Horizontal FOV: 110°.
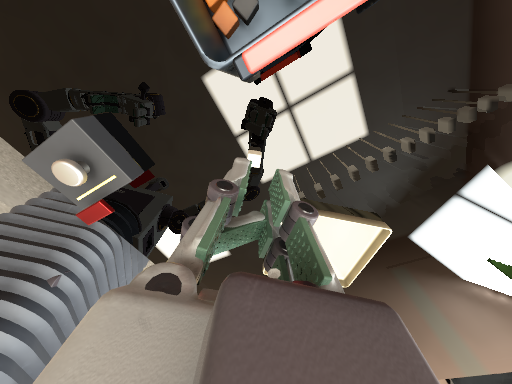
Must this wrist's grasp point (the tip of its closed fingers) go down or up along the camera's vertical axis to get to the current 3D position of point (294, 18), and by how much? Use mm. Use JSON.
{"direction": "up", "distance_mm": 87}

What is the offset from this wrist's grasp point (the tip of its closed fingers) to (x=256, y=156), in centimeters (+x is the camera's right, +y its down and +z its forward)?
(0.2, -6.0, 12.5)

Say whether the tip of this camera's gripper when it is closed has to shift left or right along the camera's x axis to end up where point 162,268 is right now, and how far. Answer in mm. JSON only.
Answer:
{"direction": "left", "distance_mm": 24}

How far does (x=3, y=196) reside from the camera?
1224mm

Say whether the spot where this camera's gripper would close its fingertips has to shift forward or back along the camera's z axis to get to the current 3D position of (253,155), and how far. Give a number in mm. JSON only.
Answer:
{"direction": "forward", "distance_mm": 125}

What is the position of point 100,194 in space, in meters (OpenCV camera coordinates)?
(-0.246, 0.004, 0.284)

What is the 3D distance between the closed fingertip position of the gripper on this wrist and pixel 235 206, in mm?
34

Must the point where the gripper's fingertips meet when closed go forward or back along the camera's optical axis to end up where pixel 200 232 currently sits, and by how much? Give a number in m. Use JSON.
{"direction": "back", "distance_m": 0.072}

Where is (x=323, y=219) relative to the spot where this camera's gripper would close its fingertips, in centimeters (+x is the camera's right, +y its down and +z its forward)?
(12.7, 4.3, 20.0)

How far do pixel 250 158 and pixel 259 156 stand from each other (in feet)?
0.044

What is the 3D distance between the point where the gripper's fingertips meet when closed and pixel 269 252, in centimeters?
3.8

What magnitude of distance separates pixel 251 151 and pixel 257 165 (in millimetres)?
23

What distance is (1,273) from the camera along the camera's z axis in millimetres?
364

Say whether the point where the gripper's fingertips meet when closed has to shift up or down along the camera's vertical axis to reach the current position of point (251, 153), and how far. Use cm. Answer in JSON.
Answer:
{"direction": "up", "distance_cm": 6.4}

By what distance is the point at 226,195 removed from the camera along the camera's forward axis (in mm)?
87

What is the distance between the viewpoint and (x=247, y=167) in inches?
4.85

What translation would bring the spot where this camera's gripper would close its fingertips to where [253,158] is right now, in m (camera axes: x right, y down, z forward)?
(-0.003, -0.057, 0.127)

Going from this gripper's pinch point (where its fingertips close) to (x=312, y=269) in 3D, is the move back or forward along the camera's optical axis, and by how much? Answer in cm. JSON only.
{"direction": "back", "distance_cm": 6.5}

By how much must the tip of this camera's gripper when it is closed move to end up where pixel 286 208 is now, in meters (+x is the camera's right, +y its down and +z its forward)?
(0.019, 0.001, -0.032)
